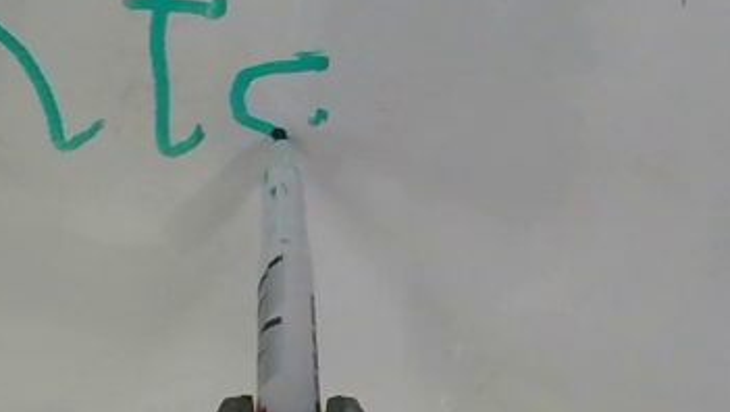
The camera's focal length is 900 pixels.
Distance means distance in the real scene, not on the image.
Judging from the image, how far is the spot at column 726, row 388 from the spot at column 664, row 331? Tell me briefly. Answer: Roughly 3 cm in a straight line.
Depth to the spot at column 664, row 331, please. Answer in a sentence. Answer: The camera is 23 cm from the spot at column 664, row 331.
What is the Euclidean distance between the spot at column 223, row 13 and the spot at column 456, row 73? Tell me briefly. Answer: roughly 4 cm
